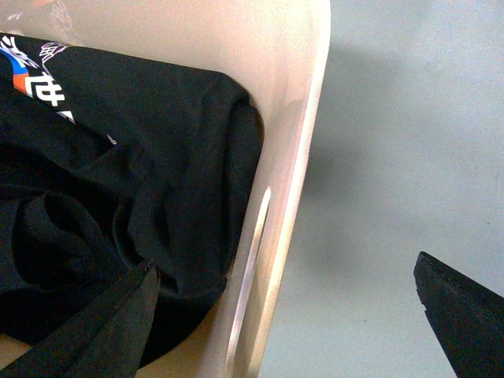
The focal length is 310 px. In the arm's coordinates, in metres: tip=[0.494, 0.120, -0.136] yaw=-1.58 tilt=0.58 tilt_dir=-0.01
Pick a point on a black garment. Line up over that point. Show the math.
Black garment: at (153, 164)
Where the gripper would land: (276, 263)
Gap right in the image: about -0.088 m
Gap up in the image: about 0.052 m
Image right, in the arm's axes = (cos(yaw), sin(yaw)) = (cos(-1.58), sin(-1.58)) = (-0.009, -1.000)
Image up, in the arm's axes = (-sin(yaw), cos(yaw)) = (1.000, -0.009)
Move = gap right * image right + gap up * image up = -0.088 * (-0.009, -1.000) + 0.052 * (1.000, -0.009) = (0.053, 0.088) m
Target = tip + move = (0.494, 0.120) + (0.053, 0.088) = (0.547, 0.208) m
Distance to move = sqrt(0.053^2 + 0.088^2) = 0.103 m
Lined up to begin with (within 0.02 m)? 0.103 >= 0.02, so no
